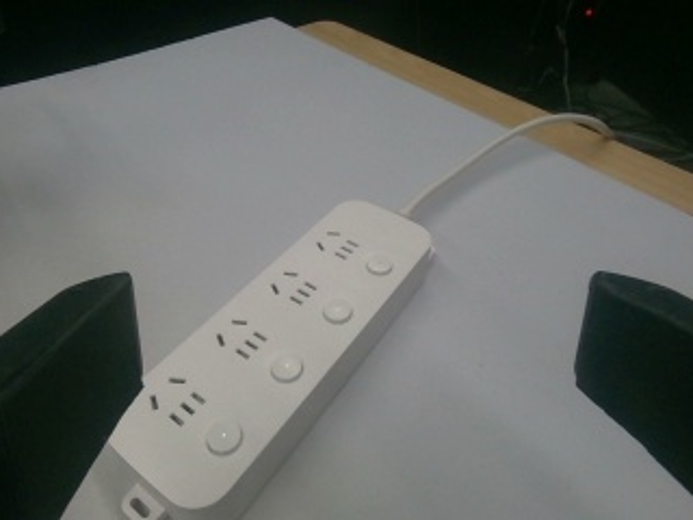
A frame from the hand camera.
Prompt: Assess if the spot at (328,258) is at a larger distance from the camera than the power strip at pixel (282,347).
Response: Yes

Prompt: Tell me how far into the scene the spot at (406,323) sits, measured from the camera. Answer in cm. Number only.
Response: 28.3

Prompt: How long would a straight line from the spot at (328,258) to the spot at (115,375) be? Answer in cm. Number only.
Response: 19.8

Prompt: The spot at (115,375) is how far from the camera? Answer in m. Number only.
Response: 0.078

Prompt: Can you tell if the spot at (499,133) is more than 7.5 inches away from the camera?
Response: Yes

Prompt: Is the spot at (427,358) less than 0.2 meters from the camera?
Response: No

